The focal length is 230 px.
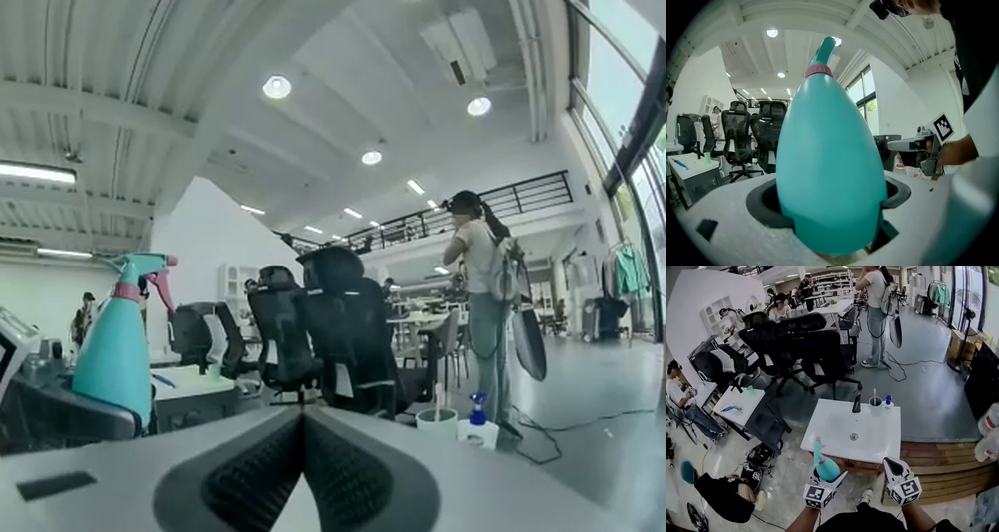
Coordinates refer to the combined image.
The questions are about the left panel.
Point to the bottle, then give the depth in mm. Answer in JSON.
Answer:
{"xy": [120, 347], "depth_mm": 156}

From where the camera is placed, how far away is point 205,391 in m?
0.970

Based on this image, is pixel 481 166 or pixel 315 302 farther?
pixel 481 166

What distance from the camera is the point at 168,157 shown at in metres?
2.170

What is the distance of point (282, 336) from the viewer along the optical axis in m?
1.453

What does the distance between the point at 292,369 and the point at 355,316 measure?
2.362 ft

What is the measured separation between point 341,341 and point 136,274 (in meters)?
0.890

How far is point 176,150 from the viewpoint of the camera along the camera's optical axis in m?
2.049

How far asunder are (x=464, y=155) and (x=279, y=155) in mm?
4423

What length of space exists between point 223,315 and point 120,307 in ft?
6.395

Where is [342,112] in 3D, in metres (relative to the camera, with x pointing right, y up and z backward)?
(0.281, 3.335, -4.743)

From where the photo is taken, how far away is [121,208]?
271.6 centimetres

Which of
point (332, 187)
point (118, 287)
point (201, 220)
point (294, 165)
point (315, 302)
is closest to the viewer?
point (118, 287)

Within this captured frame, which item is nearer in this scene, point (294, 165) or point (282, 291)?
point (282, 291)

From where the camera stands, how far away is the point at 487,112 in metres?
4.629

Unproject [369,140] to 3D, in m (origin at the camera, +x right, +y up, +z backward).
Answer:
(0.965, 3.170, -5.703)

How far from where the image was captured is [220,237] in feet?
12.659

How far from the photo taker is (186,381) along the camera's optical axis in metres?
1.095
